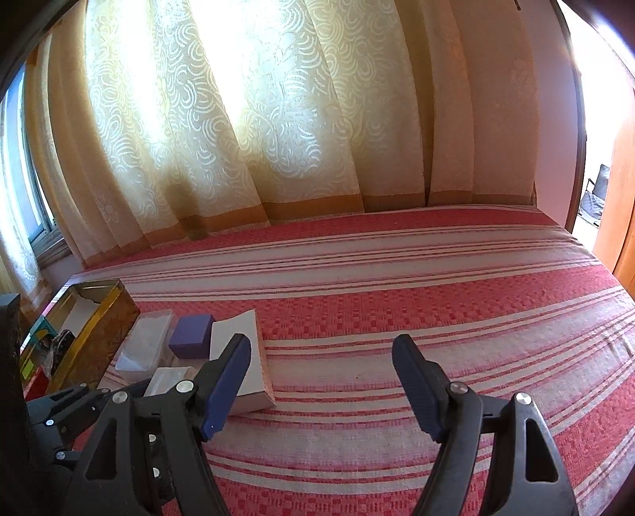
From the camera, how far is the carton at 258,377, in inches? 5.5 inches.
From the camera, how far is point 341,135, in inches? 11.4 inches.
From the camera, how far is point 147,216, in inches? 13.7 inches.
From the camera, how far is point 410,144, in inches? 11.5 inches.
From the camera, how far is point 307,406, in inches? 5.7 inches.
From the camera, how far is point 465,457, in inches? 1.6 inches.
